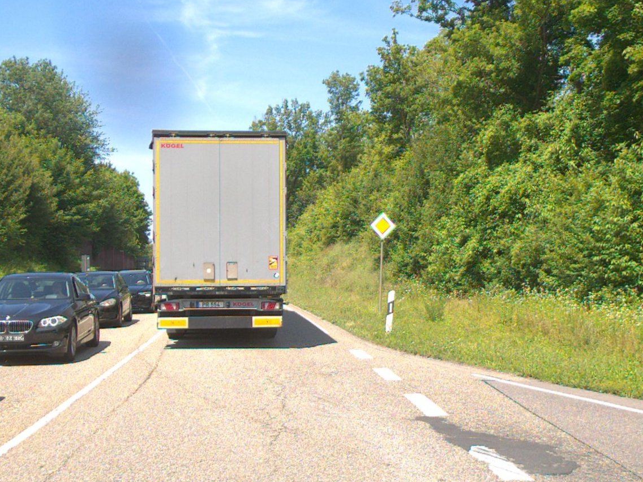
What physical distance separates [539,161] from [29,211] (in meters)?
45.6

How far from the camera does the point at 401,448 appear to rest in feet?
26.9

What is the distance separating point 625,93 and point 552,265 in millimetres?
4850

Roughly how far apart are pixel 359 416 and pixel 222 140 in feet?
27.3

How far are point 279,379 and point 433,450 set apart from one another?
202 inches

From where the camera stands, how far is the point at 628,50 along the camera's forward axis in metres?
24.2

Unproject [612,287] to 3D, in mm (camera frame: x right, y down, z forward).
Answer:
(6992, 1070, 22162)

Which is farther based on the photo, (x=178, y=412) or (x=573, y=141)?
(x=573, y=141)

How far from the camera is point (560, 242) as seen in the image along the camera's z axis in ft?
79.4

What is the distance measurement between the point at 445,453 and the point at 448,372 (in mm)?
6138

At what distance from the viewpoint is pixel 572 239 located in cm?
2333

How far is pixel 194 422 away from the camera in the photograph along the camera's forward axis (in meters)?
9.31

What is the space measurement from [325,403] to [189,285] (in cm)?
676

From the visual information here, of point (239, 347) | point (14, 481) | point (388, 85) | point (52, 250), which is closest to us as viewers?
point (14, 481)

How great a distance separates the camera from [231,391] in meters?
11.7

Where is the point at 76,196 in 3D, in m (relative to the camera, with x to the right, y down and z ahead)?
(-20.36, -3.58, 75.65)

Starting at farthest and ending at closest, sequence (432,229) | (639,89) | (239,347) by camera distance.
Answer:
1. (432,229)
2. (639,89)
3. (239,347)

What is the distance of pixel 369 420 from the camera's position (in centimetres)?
970

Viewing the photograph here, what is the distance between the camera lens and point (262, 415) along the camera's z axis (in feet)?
32.4

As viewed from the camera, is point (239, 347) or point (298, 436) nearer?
point (298, 436)

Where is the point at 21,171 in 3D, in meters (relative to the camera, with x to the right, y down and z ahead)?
(-21.10, -4.64, 63.86)

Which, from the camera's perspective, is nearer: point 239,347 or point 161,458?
point 161,458

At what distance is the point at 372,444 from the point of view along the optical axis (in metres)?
8.34
